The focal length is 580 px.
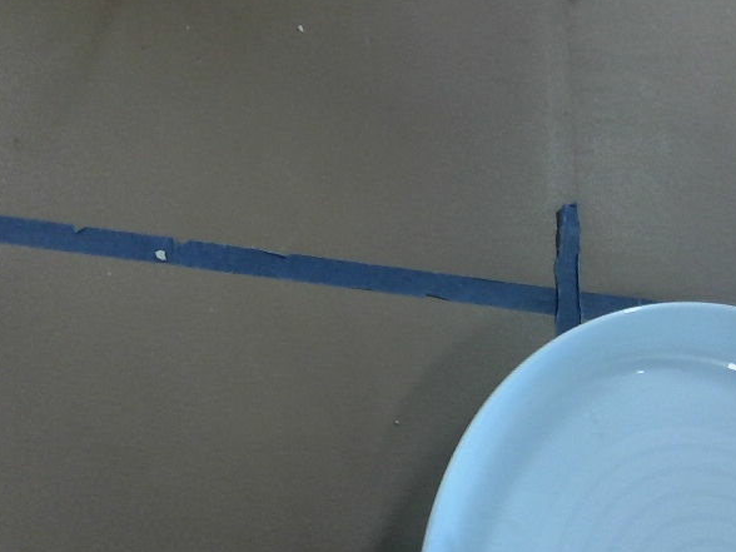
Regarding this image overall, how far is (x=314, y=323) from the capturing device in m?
0.190

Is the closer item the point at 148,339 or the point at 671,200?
the point at 148,339

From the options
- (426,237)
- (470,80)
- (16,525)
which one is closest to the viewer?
(16,525)

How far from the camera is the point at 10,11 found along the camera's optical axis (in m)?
0.227

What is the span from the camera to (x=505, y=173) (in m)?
0.221

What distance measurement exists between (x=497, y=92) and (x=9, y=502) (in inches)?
8.59

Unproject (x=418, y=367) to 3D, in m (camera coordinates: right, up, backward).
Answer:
(0.016, -0.030, -0.187)

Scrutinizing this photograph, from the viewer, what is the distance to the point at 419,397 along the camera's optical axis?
0.184 m

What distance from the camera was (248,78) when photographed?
22.6 cm

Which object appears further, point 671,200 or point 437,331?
point 671,200

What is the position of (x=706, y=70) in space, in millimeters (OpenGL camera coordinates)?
(147, 89, -253)

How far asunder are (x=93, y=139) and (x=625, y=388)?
19.9cm

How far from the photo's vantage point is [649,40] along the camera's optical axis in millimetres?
257

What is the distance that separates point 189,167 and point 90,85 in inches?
2.02

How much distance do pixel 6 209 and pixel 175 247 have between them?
57 mm

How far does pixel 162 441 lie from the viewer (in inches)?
6.73

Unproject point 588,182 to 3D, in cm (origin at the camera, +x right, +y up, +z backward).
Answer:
(8.5, 3.6, -22.3)

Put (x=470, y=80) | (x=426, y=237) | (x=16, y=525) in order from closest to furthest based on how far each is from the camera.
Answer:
(x=16, y=525)
(x=426, y=237)
(x=470, y=80)

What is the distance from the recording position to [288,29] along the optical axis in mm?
237

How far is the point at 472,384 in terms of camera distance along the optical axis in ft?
0.614

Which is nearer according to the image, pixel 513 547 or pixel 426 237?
pixel 513 547

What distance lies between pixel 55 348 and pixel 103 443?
0.034m

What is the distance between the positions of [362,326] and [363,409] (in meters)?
0.027
